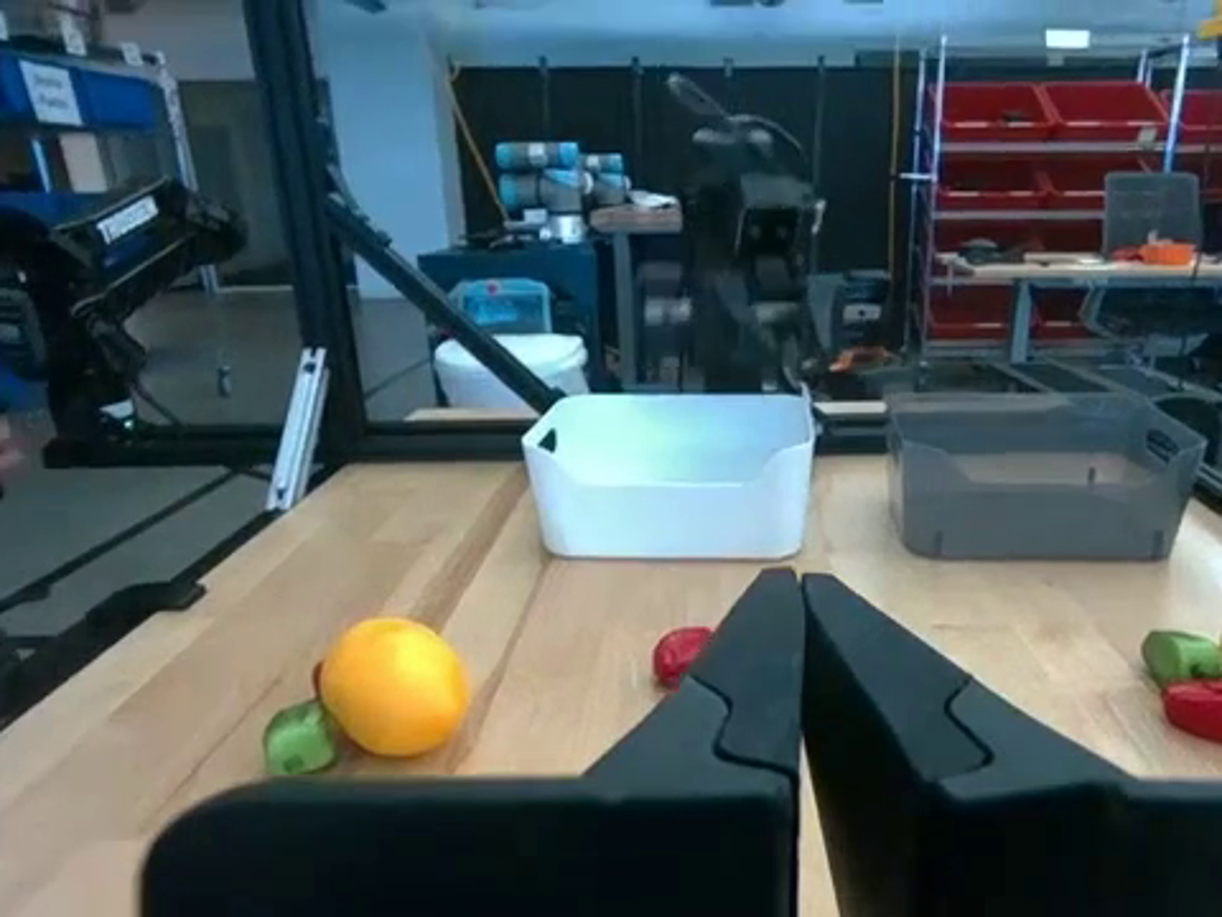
Question: To make the centring error on the yellow-orange lemon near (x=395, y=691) worse, should the camera be rotated left or right?
A. right B. left
Answer: A. right

Question: After a horizontal flip of this frame, like a selfie preview, where would the yellow-orange lemon appear: right or left?
A. right B. left
Answer: A. right

